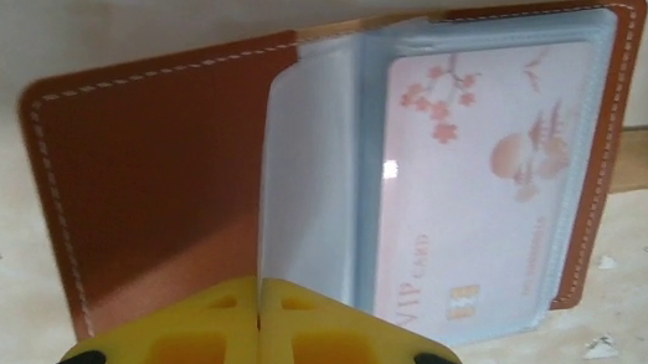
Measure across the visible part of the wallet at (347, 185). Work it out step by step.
True size ≈ 16.2 cm
Opposite edges: (43, 211), (612, 163)
Size in pixels = √((612 − 43)² + (211 − 163)²) = 571 px
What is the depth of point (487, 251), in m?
0.14
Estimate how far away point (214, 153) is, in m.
0.12
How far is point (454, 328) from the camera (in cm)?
14.4
